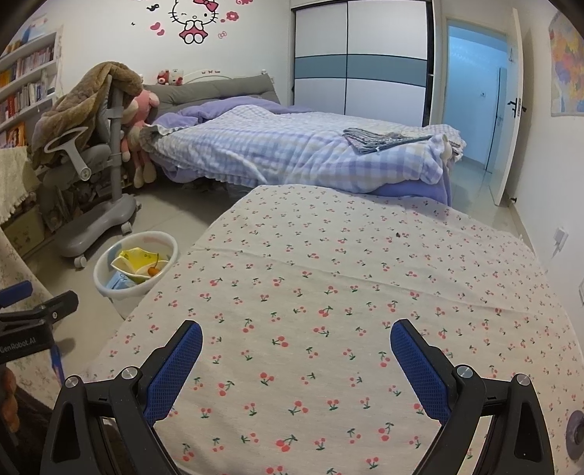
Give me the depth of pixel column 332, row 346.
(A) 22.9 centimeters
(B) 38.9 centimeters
A

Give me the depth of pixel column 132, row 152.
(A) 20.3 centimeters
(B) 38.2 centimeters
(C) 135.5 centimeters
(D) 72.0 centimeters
C

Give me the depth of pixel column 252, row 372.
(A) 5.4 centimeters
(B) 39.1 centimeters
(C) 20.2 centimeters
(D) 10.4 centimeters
C

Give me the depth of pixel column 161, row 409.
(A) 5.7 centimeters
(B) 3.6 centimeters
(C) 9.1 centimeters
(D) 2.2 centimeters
A

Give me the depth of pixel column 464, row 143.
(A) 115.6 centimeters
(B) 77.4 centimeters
A

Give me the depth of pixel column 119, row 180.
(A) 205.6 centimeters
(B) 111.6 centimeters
B

